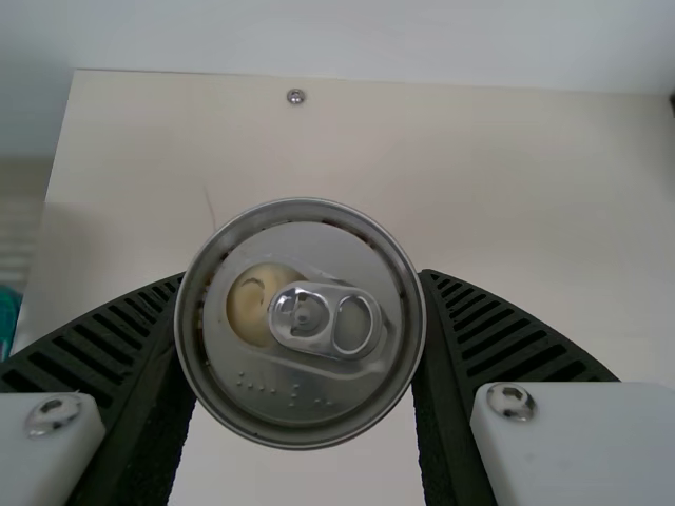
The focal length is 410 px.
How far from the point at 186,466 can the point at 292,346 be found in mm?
192

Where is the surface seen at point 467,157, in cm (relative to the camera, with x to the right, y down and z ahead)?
(9.7, -6.6, 30.6)

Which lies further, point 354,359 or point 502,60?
point 502,60

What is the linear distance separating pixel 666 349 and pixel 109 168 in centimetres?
40.0

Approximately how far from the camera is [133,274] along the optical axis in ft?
0.868

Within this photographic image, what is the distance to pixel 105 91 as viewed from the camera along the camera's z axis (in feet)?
0.988

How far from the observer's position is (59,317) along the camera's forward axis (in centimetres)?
25.4

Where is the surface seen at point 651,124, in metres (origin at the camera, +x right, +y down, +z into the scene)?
(0.251, -0.097, 0.326)

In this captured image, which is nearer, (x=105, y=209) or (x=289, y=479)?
(x=289, y=479)

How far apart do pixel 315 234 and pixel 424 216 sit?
19.7cm

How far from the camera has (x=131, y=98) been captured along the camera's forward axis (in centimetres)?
30.1

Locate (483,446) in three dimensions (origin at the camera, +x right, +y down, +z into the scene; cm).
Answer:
(2.4, 3.2, 6.6)

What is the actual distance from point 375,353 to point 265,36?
0.838 ft

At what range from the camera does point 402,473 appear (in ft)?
0.791

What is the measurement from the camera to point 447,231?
0.288 m

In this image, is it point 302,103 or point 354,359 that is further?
point 302,103

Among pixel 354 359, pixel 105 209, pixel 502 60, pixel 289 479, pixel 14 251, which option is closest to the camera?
pixel 354 359

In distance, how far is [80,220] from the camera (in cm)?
27.2

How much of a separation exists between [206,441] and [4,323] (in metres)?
0.146

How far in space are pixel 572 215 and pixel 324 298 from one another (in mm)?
270

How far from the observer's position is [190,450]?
23.7cm

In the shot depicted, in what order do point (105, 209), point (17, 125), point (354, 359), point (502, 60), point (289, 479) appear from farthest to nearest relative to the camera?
point (17, 125)
point (502, 60)
point (105, 209)
point (289, 479)
point (354, 359)

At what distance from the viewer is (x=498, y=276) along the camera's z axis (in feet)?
0.922
